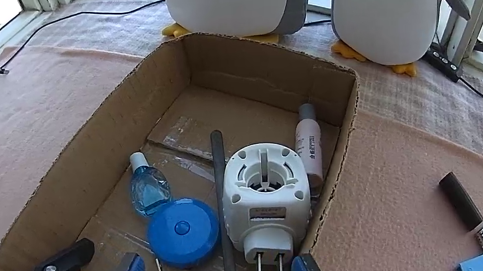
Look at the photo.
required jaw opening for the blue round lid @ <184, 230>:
4.9 centimetres
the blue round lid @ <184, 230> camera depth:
20.5 centimetres
